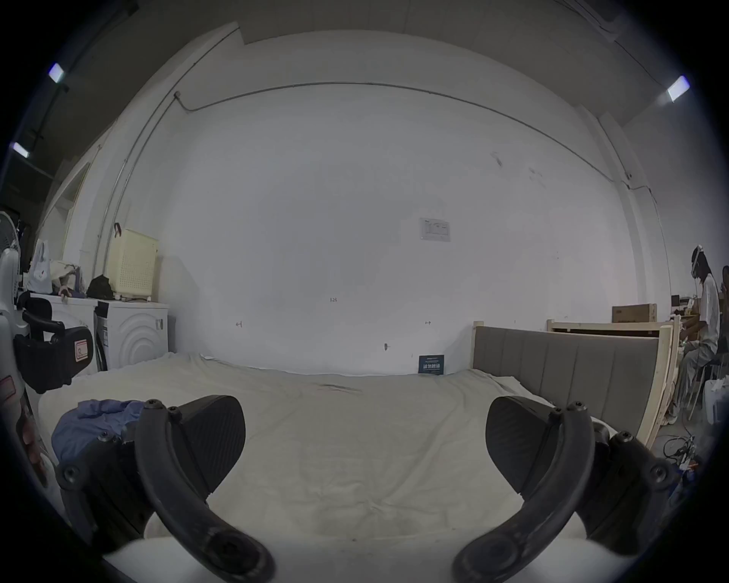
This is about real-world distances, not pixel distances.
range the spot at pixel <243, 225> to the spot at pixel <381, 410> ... 146cm
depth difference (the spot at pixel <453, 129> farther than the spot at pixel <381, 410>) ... 81cm
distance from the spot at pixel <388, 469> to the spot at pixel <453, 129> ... 241cm
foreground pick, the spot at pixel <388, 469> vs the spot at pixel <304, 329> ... The spot at pixel <388, 469>
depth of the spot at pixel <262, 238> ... 136cm
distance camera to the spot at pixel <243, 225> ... 136cm
